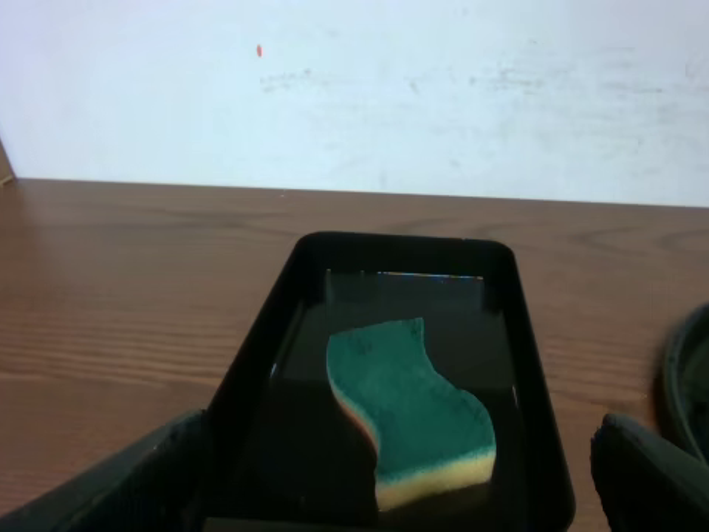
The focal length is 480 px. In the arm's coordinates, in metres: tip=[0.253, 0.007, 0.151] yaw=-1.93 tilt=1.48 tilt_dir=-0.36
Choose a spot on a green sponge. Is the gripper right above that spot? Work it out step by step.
Green sponge: pixel (423, 420)
Spot straight below the gripper: below the picture
Error right in the picture: about 0.014 m
Error up in the picture: about 0.120 m
Picture right, in the arm's axes = (cos(yaw), sin(yaw)) = (cos(-1.93), sin(-1.93)) = (-0.352, -0.936)
Picture up, in the arm's axes = (-sin(yaw), cos(yaw)) = (0.936, -0.352)
Move = error right * picture right + error up * picture up = 0.014 * (-0.352, -0.936) + 0.120 * (0.936, -0.352) = (0.107, -0.055) m
New position = tip + move = (0.253, 0.007) + (0.107, -0.055) = (0.360, -0.048) m
Length of the move = sqrt(0.107^2 + (-0.055)^2) = 0.120 m
Lined up (within 0.02 m)? 0.120 >= 0.02, so no
